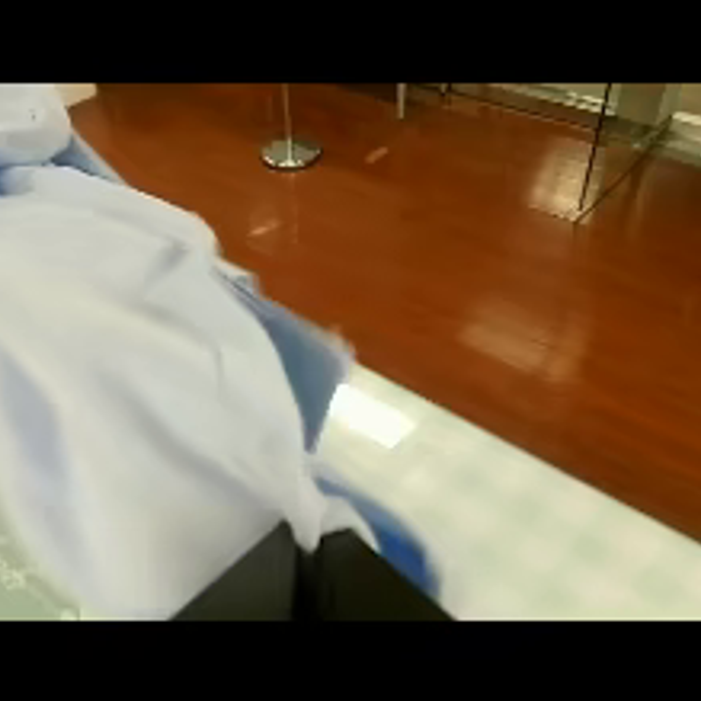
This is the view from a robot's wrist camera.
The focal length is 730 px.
Of the spot at pixel (372, 456) and the spot at pixel (667, 571), the one sitting further away is the spot at pixel (372, 456).
The depth of the spot at pixel (616, 555) is 78.8 centimeters.
The distance from the camera to the spot at pixel (436, 523) is 82.7 centimeters.
The z-distance from the camera to the spot at pixel (580, 516) is 82.4 centimeters.
Measured from the camera, the spot at pixel (468, 491) is 85.5 centimeters away.
